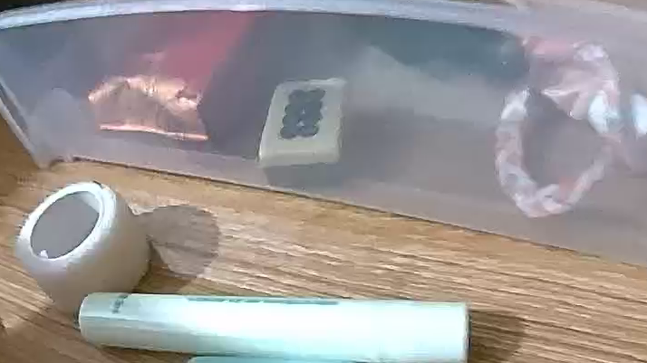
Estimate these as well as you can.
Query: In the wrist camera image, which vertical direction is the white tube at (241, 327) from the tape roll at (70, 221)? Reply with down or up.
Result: down
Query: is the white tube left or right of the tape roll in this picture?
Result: right
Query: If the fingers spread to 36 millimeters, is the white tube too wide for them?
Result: no
